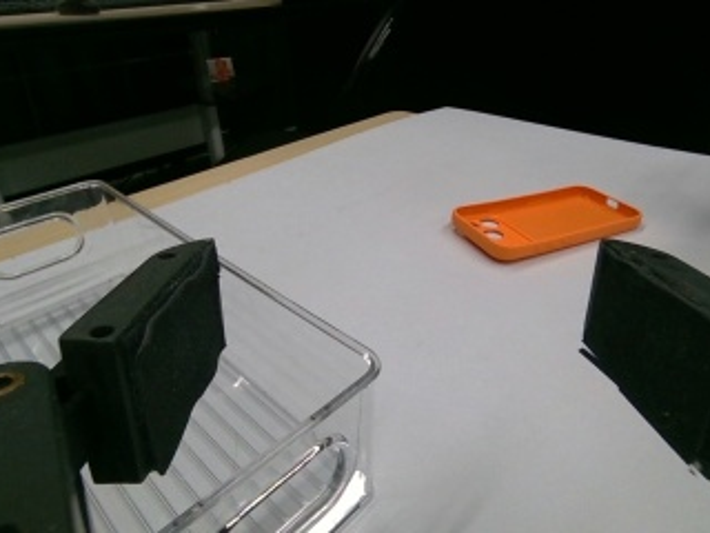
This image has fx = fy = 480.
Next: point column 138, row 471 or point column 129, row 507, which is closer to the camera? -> point column 138, row 471
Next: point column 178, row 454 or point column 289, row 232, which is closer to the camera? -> point column 178, row 454
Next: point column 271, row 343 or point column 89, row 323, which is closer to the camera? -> point column 89, row 323
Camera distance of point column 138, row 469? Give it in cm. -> 7.2
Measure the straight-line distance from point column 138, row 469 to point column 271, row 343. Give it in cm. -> 14.8
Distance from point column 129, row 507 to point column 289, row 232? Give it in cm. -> 24.5
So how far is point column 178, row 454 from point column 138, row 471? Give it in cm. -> 16.8
